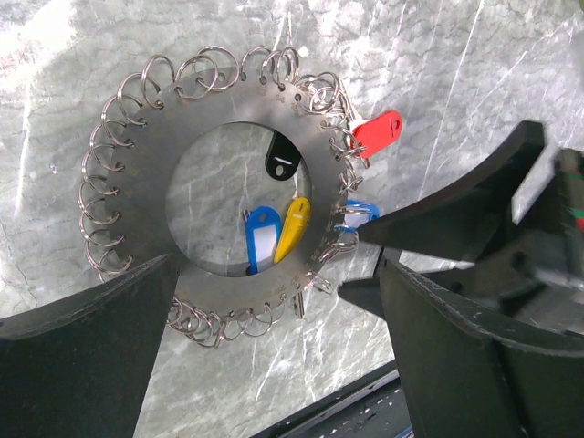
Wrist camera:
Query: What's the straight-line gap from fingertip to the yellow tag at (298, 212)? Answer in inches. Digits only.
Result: 3.0
